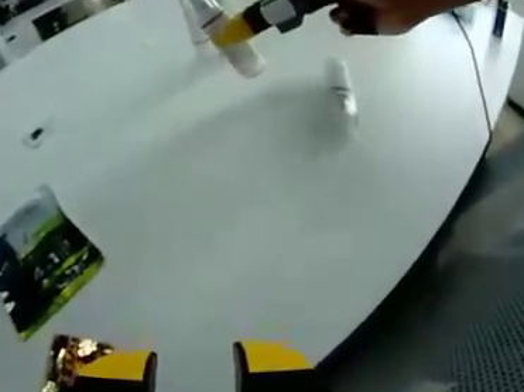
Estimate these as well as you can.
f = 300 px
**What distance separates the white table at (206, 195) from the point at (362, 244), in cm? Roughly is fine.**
14 centimeters

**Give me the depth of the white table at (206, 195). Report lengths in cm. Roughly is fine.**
27 centimeters

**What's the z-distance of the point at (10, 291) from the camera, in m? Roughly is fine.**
0.20 meters

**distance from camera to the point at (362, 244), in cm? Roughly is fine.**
23 centimeters

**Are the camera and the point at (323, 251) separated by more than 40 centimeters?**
Nope

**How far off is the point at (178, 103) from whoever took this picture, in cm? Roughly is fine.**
37 centimeters

